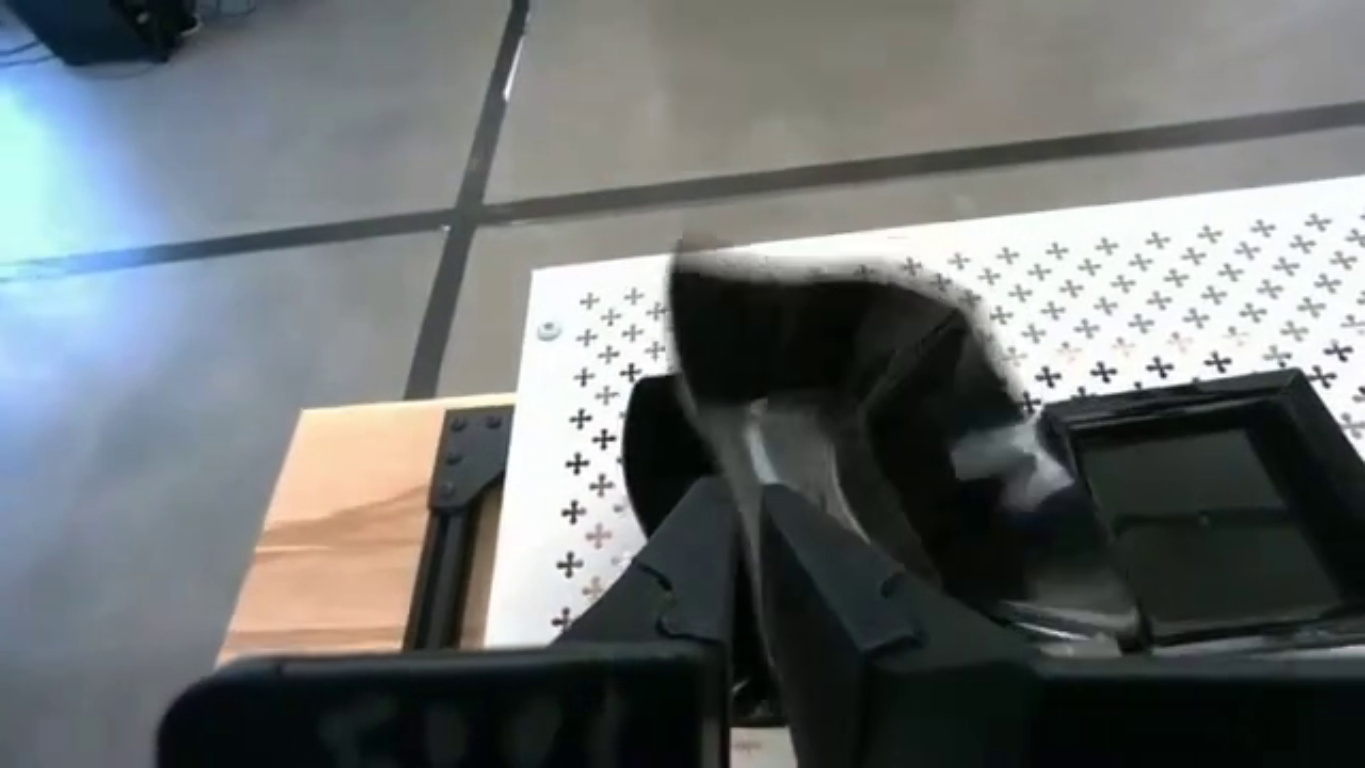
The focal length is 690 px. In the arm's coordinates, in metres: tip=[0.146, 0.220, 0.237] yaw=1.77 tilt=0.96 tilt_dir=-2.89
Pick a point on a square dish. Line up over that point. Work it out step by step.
Square dish: pixel (1206, 502)
Going straight down, the gripper lands at: (754, 650)
Offset right in the picture: about 0.109 m
Offset up in the picture: about 0.026 m
Picture right, in the arm's axes = (cos(yaw), sin(yaw)) = (cos(1.77), sin(1.77)) = (-0.198, 0.980)
Picture up, in the arm's axes = (-sin(yaw), cos(yaw)) = (-0.980, -0.198)
Move = offset right * picture right + offset up * picture up = 0.109 * (-0.198, 0.980) + 0.026 * (-0.980, -0.198) = (-0.047, 0.102) m
Target = tip + move = (0.146, 0.220) + (-0.047, 0.102) = (0.099, 0.322) m
Length of the move = sqrt((-0.047)^2 + 0.102^2) = 0.112 m
Already lined up (within 0.02 m)? 0.112 >= 0.02, so no
